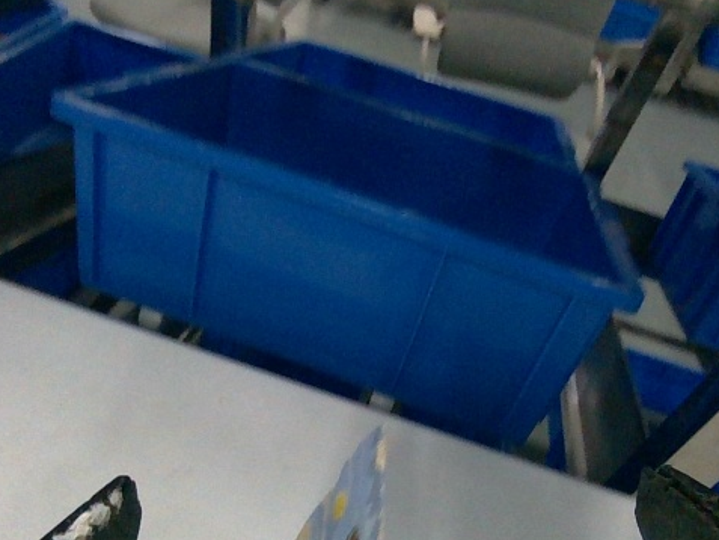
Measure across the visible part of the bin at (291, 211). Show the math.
Actual size ~ 43.3 cm
Opposite edges: (74, 126), (597, 331)
Apparent size = sqrt((597 - 74)**2 + (331 - 126)**2) = 562 px
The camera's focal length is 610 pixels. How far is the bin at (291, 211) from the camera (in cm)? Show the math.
Distance = focal length * actual size / apparent size = 610 * 43.3 / 562 = 47.0 cm
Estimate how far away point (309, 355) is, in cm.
52.8
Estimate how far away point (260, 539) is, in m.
0.370
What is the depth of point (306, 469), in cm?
40.9
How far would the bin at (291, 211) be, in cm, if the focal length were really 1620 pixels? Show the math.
Distance = focal length * actual size / apparent size = 1620 * 43.3 / 562 = 124.8 cm
